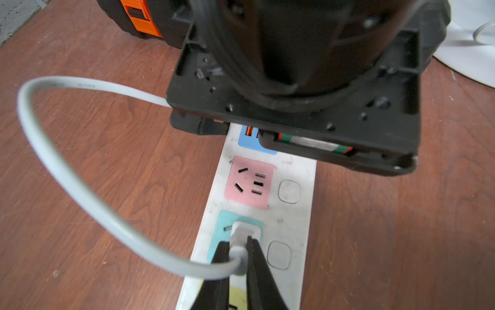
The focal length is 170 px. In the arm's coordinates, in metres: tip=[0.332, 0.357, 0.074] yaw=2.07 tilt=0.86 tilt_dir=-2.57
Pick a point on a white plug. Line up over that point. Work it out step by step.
White plug: pixel (239, 229)
Spot straight below the gripper: (242, 252)
Offset right in the picture ≈ -0.002 m
Offset up in the picture ≈ 0.010 m
Picture right, in the arm's axes = (cos(yaw), sin(yaw)) = (cos(2.07), sin(2.07)) = (-0.479, 0.878)
Picture up, in the arm's axes = (-sin(yaw), cos(yaw)) = (-0.878, -0.479)
Move = offset right × picture right + offset up × picture up = -0.002 × (-0.479, 0.878) + 0.010 × (-0.878, -0.479) = (-0.008, -0.007) m
Target = tip + move = (0.332, 0.357) + (-0.008, -0.007) = (0.324, 0.350) m
Distance to move = √((-0.008)² + (-0.007)²) = 0.011 m
Lined up to begin with (within 0.02 m)? 0.011 < 0.02, so yes
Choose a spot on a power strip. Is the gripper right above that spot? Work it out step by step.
Power strip: pixel (282, 221)
Spot straight below the gripper: (242, 252)
Offset right in the picture ≈ 0.027 m
Offset up in the picture ≈ 0.017 m
Picture right, in the arm's axes = (cos(yaw), sin(yaw)) = (cos(2.07), sin(2.07)) = (-0.479, 0.878)
Picture up, in the arm's axes = (-sin(yaw), cos(yaw)) = (-0.878, -0.479)
Move = offset right × picture right + offset up × picture up = 0.027 × (-0.479, 0.878) + 0.017 × (-0.878, -0.479) = (-0.028, 0.016) m
Target = tip + move = (0.332, 0.357) + (-0.028, 0.016) = (0.304, 0.373) m
Distance to move = √((-0.028)² + 0.016²) = 0.032 m
Lined up (within 0.02 m)? 0.032 ≥ 0.02, so no
